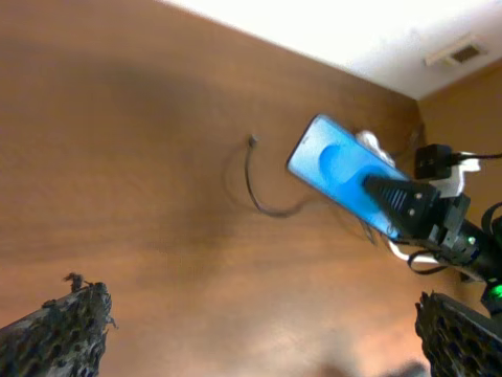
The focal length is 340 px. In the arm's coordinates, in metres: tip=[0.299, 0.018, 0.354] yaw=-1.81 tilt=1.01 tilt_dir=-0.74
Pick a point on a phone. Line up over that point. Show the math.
Phone: pixel (331, 161)
Going straight down, the gripper lands at: (61, 316)
Offset right in the image ~ 0.197 m
Offset up in the image ~ 0.163 m
Image right, in the arm's axes = (cos(yaw), sin(yaw)) = (cos(-1.81), sin(-1.81)) = (-0.237, -0.972)
Image up, in the arm's axes = (-sin(yaw), cos(yaw)) = (0.972, -0.237)
Move = offset right * image right + offset up * image up = 0.197 * (-0.237, -0.972) + 0.163 * (0.972, -0.237) = (0.112, -0.230) m
Goal = tip + move = (0.299, 0.018) + (0.112, -0.230) = (0.411, -0.212) m
Distance to move = sqrt(0.112**2 + (-0.230)**2) = 0.256 m
Lined up before the move (within 0.02 m)? 0.256 >= 0.02, so no
